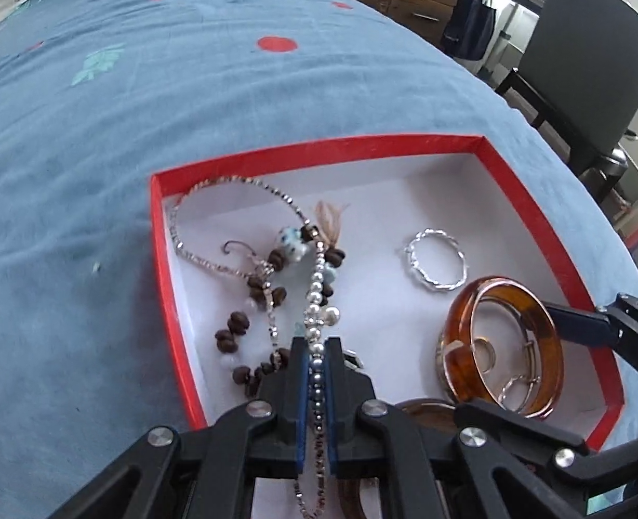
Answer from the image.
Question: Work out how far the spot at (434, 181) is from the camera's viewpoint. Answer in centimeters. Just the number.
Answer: 20

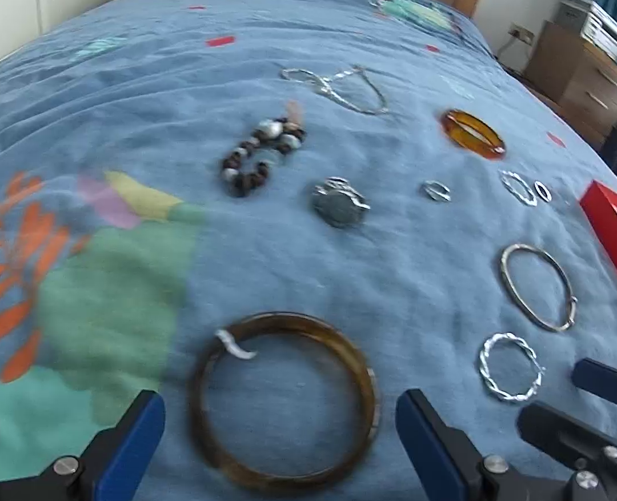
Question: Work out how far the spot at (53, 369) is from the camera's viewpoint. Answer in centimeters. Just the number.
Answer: 11

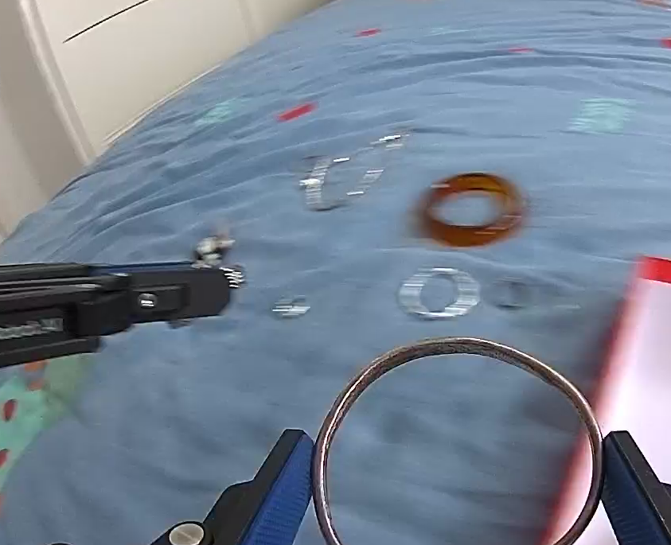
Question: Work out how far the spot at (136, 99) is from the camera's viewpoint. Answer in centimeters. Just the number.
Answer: 127

